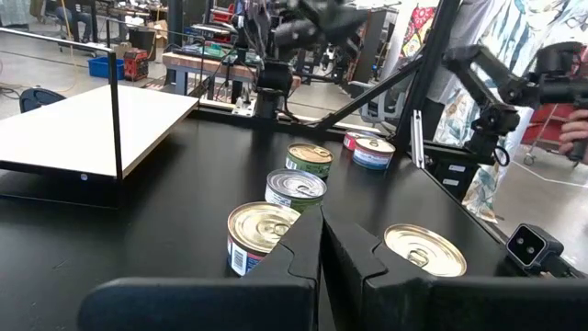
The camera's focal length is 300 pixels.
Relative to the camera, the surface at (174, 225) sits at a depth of 343 mm.
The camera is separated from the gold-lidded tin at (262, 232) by 283 mm.
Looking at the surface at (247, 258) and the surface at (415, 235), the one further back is the surface at (415, 235).
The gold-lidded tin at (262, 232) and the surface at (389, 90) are 674 mm apart.
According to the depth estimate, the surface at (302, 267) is 62 mm from the camera.
